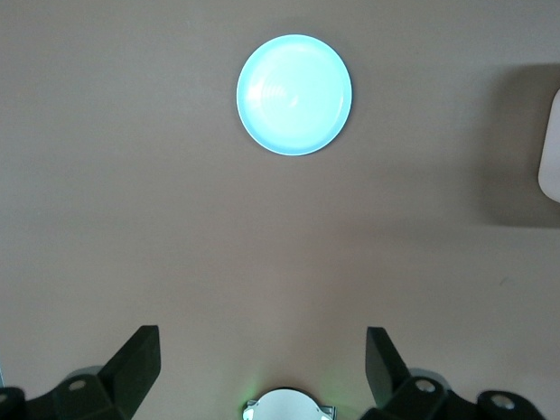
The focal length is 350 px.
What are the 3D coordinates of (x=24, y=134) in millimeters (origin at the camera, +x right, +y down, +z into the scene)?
(-468, -139, 644)

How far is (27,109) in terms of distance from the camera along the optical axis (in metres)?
0.63

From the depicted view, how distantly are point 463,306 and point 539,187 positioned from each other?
0.24 metres

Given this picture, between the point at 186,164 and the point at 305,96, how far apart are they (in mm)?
240

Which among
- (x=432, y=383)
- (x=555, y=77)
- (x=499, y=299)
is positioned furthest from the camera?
(x=499, y=299)

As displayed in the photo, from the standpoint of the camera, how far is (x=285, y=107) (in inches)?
22.71

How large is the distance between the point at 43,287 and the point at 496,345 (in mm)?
906

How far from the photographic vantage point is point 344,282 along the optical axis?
64.9cm

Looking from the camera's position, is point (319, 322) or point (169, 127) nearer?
point (169, 127)

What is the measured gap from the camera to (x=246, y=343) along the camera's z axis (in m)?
0.70

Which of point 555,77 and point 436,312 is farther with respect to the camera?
point 436,312

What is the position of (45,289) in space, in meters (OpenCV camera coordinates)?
(-0.486, 0.165, 0.724)

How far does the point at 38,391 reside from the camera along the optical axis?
795mm

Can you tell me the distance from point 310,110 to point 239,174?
0.536ft

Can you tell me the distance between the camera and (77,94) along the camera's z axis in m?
0.62

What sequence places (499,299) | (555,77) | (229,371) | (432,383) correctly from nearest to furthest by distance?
(432,383)
(555,77)
(499,299)
(229,371)

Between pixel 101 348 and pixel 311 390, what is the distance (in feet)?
1.49

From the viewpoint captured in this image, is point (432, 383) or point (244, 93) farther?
point (244, 93)

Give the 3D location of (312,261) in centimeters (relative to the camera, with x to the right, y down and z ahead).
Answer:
(6.1, 9.5, 64.5)

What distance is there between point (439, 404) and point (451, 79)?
56.6 centimetres

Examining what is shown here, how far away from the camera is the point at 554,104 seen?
524 millimetres

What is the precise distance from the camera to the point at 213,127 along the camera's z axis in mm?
605

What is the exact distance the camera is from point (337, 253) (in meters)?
0.64
